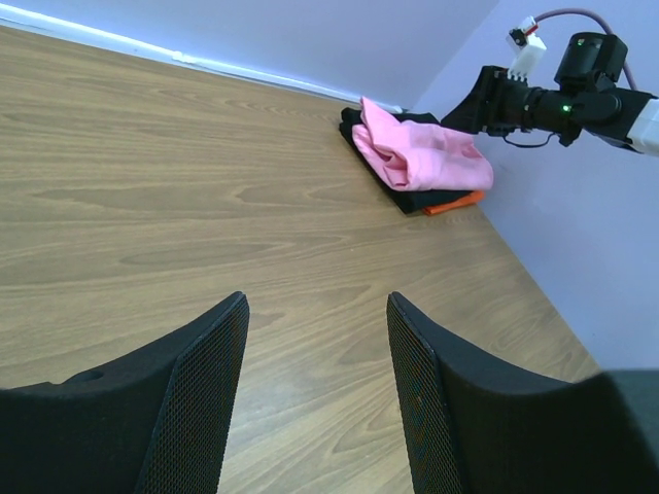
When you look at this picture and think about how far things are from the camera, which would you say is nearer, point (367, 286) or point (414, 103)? It looks like point (367, 286) is nearer.
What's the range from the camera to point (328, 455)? Close to 33.4 cm.
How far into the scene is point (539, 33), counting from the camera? Estimated at 75.7 cm.
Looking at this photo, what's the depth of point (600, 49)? I'd say 51.4 cm.
